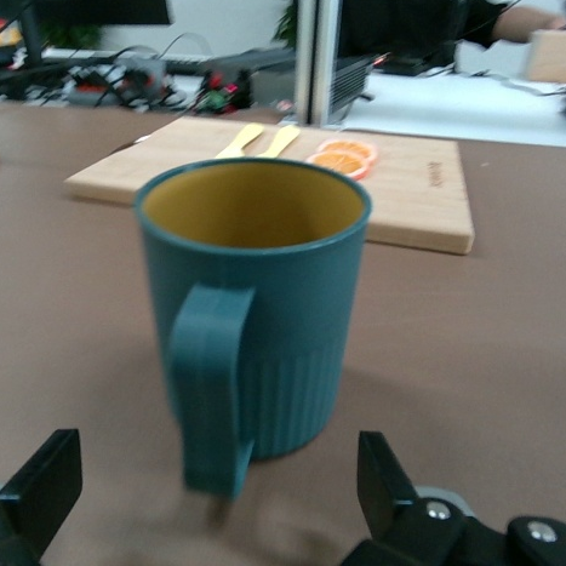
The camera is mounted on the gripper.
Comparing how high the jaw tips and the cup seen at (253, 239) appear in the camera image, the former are lower.
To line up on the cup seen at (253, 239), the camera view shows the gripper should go up.
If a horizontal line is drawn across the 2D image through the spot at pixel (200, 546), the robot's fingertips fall above it.
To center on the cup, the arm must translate right.
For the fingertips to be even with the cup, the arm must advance 5 cm.
